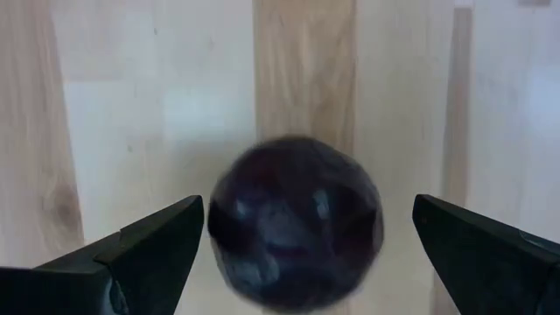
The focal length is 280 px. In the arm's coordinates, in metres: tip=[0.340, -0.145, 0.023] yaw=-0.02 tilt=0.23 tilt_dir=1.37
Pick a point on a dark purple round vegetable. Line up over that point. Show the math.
Dark purple round vegetable: pixel (297, 222)
Where the gripper would land: (309, 210)
Error right in the picture ≈ -0.007 m
Error up in the picture ≈ 0.004 m
Picture right, in the arm's axes = (cos(yaw), sin(yaw)) = (cos(-0.02), sin(-0.02)) = (1.000, -0.020)
Picture up, in the arm's axes = (-sin(yaw), cos(yaw)) = (0.020, 1.000)
Move = error right × picture right + error up × picture up = -0.007 × (1.000, -0.020) + 0.004 × (0.020, 1.000) = (-0.007, 0.004) m
Goal = tip + move = (0.340, -0.145) + (-0.007, 0.004) = (0.333, -0.141) m
Distance to move = √((-0.007)² + 0.004²) = 0.008 m
Lined up before the move (within 0.02 m)? 0.008 < 0.02, so yes
